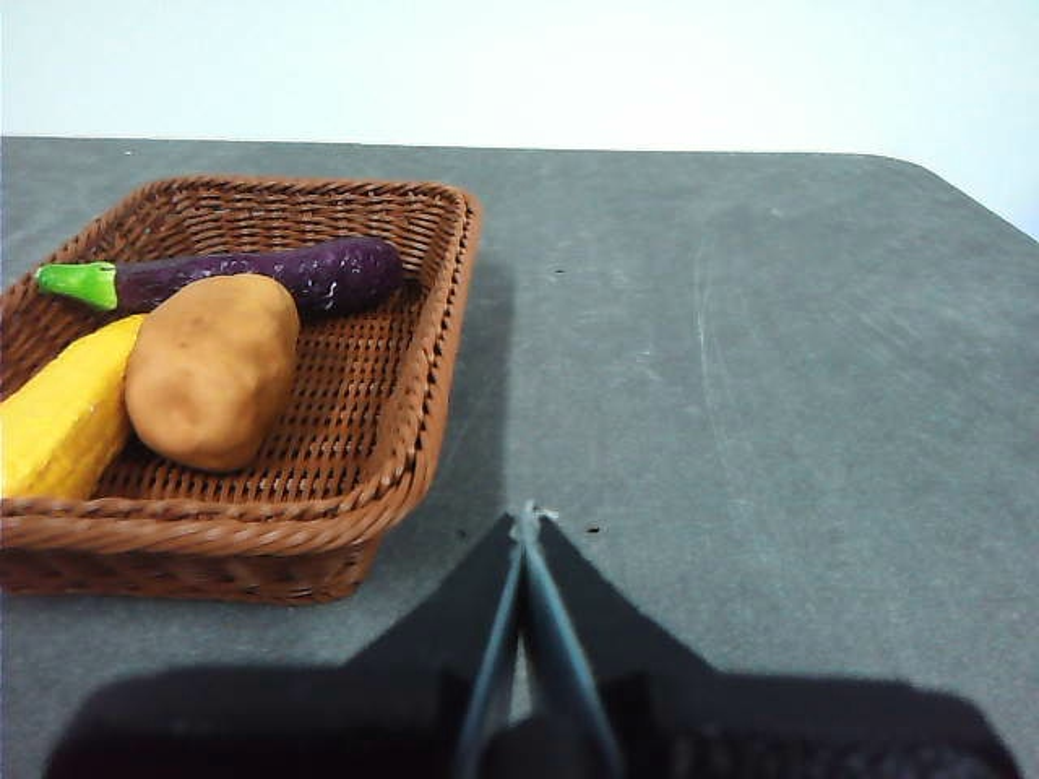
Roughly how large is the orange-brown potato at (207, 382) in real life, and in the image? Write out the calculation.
True size ≈ 8.2 cm
Opposite edges: (191, 467), (229, 276)
Apparent size = √((229 − 191)² + (467 − 276)²) = 195 px
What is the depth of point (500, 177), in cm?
64.9
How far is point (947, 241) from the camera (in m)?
0.561
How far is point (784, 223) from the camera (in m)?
0.583
